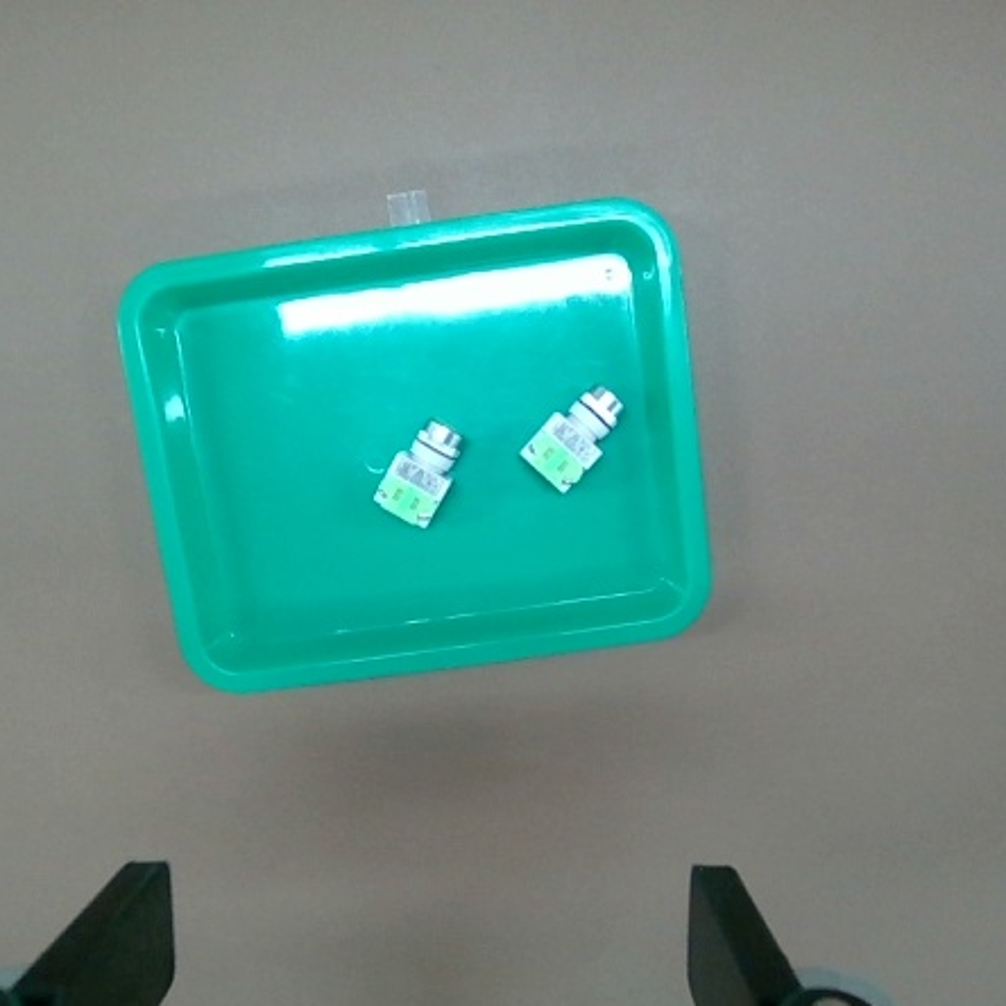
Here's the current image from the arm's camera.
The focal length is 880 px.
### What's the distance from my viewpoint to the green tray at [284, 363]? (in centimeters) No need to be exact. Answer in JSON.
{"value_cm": 54}

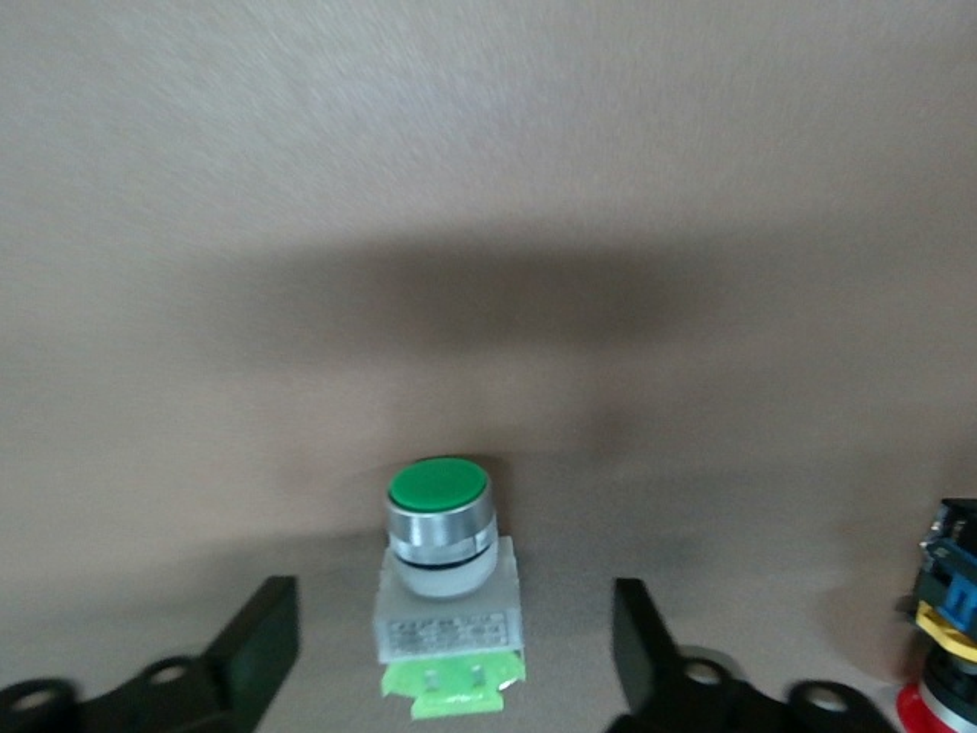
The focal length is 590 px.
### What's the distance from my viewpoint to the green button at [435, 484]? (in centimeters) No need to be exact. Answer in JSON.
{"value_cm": 15}

